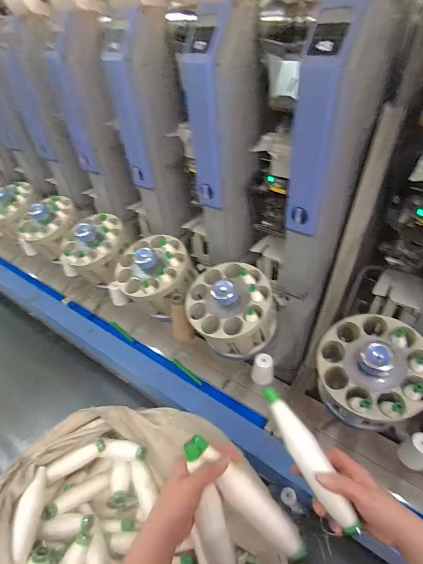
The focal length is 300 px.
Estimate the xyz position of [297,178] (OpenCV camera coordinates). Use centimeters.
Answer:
(22.7, -26.3, 80.2)

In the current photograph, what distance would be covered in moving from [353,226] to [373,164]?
189 mm

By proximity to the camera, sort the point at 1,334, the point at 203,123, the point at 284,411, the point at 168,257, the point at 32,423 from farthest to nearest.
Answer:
the point at 1,334
the point at 32,423
the point at 168,257
the point at 203,123
the point at 284,411

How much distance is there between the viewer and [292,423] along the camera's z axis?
0.386 m

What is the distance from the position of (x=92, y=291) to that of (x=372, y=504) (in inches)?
65.89

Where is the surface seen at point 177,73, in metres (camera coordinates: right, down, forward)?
(-0.099, -0.649, 1.044)

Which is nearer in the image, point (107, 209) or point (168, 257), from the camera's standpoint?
point (168, 257)

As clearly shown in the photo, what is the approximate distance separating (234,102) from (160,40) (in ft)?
0.980

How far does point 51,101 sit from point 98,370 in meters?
1.302

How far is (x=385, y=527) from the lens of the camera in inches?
12.89

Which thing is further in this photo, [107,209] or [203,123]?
[107,209]

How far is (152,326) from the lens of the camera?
156.8 centimetres

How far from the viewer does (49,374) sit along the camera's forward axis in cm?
182.9

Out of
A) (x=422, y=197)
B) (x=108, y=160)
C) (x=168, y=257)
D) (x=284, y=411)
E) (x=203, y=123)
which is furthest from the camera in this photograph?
(x=108, y=160)

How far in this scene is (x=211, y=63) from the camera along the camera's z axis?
775 mm

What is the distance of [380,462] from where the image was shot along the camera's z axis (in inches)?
39.79

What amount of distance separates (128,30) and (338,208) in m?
0.793

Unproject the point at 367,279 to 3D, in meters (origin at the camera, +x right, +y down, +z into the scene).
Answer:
(0.511, -0.004, 0.957)

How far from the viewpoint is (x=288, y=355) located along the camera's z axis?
3.967 ft

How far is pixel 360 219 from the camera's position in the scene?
98.5cm

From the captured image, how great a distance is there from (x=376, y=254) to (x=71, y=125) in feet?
4.142

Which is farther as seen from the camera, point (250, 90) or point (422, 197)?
point (250, 90)

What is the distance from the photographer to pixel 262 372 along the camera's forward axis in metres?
0.820
